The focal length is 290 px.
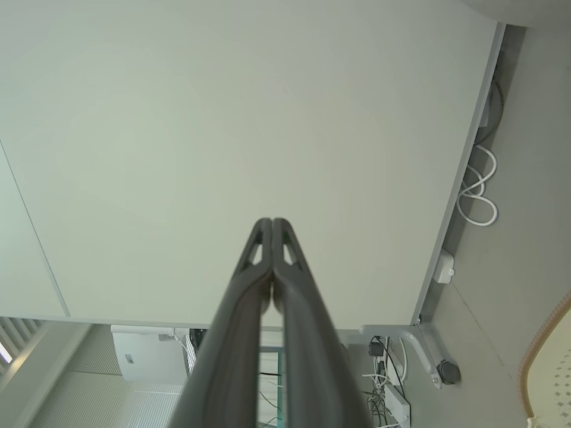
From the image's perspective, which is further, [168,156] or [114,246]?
[114,246]

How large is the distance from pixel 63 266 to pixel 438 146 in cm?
111.3

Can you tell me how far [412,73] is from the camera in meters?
0.622

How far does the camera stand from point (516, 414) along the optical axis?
61.6 cm

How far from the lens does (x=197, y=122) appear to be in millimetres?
664

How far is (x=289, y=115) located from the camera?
2.165ft

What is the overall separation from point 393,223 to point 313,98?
396mm

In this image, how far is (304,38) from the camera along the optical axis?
588 millimetres

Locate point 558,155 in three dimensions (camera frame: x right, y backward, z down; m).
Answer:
(0.510, -0.537, -0.109)

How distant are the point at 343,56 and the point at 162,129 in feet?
1.428

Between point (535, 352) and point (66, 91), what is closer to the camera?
point (535, 352)

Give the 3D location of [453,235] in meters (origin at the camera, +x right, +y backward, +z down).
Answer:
(0.504, -0.882, 0.065)

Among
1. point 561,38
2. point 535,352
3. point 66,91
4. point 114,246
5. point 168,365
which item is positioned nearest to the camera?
point 535,352

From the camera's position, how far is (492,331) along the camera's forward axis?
0.710 meters

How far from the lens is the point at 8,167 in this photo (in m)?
0.710

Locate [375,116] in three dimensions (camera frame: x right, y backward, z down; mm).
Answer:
(203, -664, -221)

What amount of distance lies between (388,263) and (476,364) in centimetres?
33.7

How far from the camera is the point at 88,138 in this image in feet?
2.221

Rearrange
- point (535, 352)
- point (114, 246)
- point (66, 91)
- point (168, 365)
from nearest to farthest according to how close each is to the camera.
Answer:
point (535, 352) < point (66, 91) < point (114, 246) < point (168, 365)

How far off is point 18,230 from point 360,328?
43.48 inches

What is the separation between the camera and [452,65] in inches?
24.19

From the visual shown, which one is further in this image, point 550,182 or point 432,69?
point 432,69

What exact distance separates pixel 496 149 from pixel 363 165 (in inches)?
12.63
